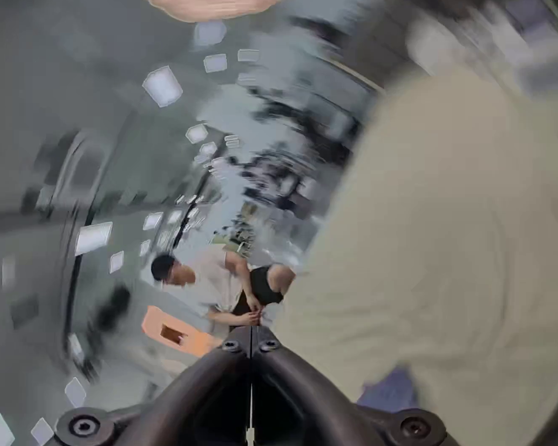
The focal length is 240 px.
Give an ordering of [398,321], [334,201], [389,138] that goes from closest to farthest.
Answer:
[398,321]
[389,138]
[334,201]

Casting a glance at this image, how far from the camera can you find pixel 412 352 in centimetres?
36.3

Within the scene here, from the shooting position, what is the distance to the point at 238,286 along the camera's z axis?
59.30 inches

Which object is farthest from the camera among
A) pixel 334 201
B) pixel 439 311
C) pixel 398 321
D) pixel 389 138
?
pixel 334 201

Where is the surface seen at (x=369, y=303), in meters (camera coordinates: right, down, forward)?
(0.233, 0.200, 0.559)

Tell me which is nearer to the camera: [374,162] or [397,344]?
[397,344]

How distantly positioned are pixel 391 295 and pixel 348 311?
0.564ft

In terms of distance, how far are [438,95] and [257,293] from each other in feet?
4.636

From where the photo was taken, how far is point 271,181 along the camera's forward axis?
14.508 ft

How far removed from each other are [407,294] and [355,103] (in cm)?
300.2

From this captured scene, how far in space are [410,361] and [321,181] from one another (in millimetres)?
3040

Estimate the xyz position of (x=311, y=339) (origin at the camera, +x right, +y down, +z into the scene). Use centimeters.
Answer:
(12.2, 40.3, 76.4)

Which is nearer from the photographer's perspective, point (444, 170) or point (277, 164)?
point (444, 170)

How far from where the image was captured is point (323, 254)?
98.8cm

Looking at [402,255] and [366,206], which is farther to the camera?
[366,206]

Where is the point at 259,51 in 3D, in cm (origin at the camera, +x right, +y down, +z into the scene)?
(-20.0, -232.5, 269.8)

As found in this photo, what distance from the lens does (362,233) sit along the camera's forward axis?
0.737 metres

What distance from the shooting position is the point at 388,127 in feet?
2.610

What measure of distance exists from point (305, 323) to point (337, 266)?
26.4 cm

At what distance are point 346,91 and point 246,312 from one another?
3139 mm

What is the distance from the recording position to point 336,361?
574 mm

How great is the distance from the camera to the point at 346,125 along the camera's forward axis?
2.669m

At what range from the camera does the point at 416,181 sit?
1.818ft
